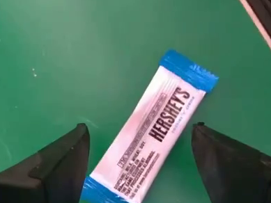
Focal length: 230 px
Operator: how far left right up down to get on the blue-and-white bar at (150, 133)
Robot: Right 0.5 centimetres / down 0.4 centimetres.
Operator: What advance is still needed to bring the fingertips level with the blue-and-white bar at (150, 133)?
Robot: 0.7 centimetres.
